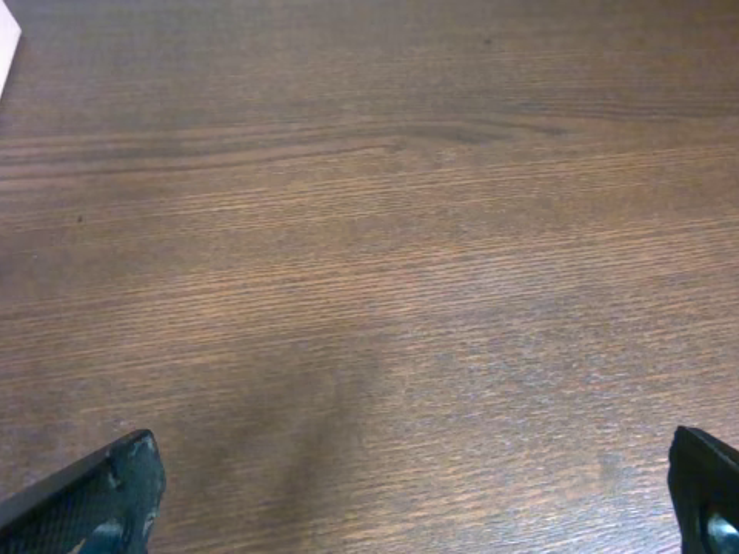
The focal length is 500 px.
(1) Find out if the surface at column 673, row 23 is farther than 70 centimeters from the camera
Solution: No
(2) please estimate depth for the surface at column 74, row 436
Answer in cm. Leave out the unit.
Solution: 19.5
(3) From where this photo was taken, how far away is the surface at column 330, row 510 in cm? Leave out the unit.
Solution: 18.4
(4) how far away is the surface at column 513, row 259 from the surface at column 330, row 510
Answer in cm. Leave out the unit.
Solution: 13.8
